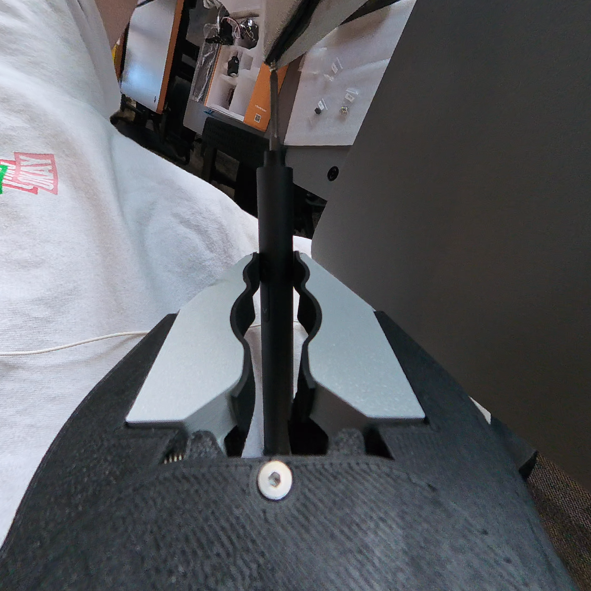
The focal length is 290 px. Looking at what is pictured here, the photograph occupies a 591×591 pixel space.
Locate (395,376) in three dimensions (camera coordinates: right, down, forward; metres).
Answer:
(0.025, 0.020, 0.076)

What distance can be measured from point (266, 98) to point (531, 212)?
0.89 m

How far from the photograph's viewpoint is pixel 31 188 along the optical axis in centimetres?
14.9

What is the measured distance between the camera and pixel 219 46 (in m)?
0.95

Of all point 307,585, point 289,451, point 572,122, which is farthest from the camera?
point 289,451

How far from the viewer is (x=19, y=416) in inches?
4.82

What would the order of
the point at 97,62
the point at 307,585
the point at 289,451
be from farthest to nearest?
the point at 97,62 → the point at 289,451 → the point at 307,585

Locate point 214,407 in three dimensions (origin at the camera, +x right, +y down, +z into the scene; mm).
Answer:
(-20, 26, 68)

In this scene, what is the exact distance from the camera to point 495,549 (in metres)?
0.05

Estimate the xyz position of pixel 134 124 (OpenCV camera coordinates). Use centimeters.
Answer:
(-138.3, -145.8, 228.2)

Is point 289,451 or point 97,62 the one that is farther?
point 97,62

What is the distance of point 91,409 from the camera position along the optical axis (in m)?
0.07

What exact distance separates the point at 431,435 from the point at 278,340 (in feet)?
0.28

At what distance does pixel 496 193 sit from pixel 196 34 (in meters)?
2.03

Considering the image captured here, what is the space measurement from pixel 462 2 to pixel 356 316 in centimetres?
17.3

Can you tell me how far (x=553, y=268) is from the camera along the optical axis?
122mm

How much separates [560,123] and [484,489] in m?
0.14

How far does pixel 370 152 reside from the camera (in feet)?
0.59

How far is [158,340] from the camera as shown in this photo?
0.08 metres

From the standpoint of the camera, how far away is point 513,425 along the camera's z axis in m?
0.13

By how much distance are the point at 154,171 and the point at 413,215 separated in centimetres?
19.5

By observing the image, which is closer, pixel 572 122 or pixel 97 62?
pixel 572 122

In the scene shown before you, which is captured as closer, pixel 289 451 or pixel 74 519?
pixel 74 519
